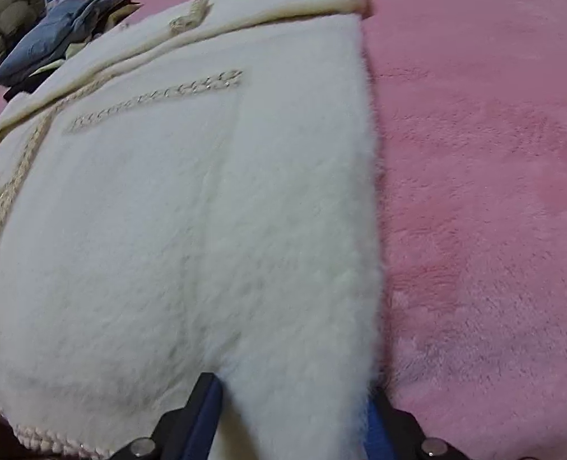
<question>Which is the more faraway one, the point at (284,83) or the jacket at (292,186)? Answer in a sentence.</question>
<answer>From the camera's viewpoint, the farther of the point at (284,83) and the jacket at (292,186) is the point at (284,83).</answer>
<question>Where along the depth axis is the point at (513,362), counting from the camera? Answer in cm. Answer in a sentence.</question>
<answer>The camera sees the point at (513,362) at a depth of 8.1 cm.</answer>
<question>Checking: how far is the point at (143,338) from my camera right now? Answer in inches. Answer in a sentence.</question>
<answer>From the lens, the point at (143,338) is about 4.4 in away.</answer>
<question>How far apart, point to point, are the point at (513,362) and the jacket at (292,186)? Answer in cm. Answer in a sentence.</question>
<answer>The 3D distance between the point at (513,362) and the jacket at (292,186) comes to 9.5 cm.</answer>
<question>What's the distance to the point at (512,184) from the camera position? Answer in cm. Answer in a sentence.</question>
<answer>The estimated depth of the point at (512,184) from the camera is 10.9 cm.</answer>
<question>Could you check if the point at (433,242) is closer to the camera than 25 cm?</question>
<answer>Yes</answer>
